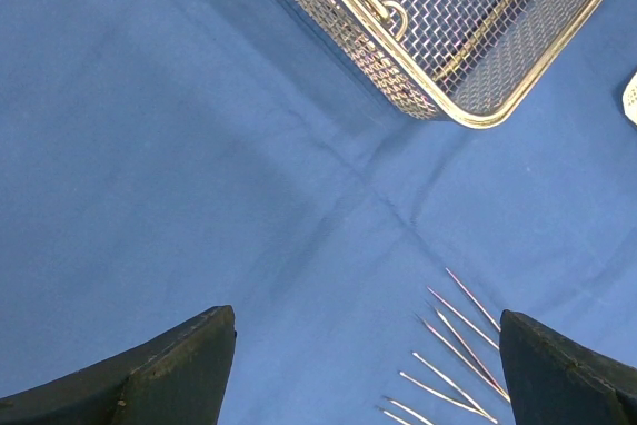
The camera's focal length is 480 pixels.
Input: How far away from the fingertips is the basket at (454,49)? Answer in millimetres.
Output: 209
